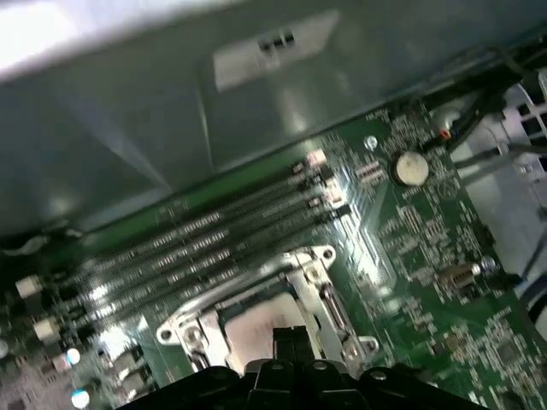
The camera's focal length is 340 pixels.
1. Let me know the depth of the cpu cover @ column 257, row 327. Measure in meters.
0.171 m
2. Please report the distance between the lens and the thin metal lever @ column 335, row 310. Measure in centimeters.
17.8 cm
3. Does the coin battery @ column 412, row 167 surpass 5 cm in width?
No
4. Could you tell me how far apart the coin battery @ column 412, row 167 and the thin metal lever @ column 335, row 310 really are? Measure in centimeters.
9.1 cm
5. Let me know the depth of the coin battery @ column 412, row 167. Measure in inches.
7.6 in
